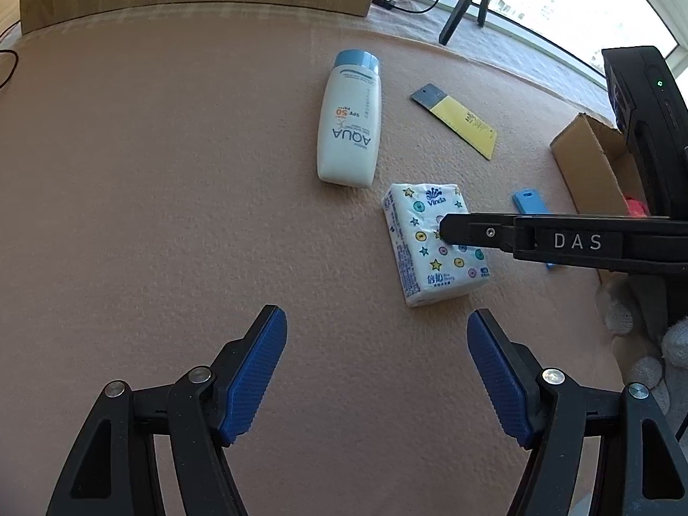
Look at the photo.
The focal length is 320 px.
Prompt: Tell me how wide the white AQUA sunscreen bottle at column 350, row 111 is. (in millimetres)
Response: 44 millimetres

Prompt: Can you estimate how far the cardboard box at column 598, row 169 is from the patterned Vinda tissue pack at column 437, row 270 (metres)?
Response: 0.235 metres

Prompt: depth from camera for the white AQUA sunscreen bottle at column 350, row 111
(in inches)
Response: 8.6 inches

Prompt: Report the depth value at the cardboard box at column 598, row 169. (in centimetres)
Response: 27.4 centimetres

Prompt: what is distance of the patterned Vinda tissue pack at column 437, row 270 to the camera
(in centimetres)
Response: 18.0 centimetres

